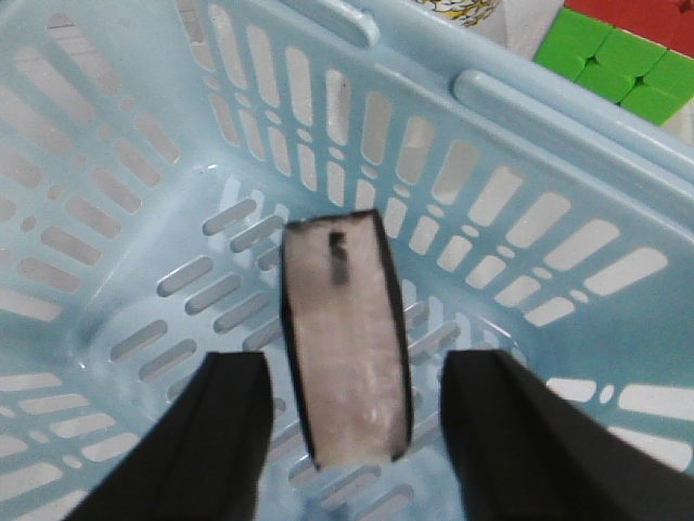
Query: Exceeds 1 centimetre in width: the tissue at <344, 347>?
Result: yes
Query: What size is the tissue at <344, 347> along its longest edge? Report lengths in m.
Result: 0.057 metres
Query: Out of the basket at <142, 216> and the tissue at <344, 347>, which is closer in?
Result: the tissue
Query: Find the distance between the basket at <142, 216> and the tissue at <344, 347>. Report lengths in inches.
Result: 9.9 inches
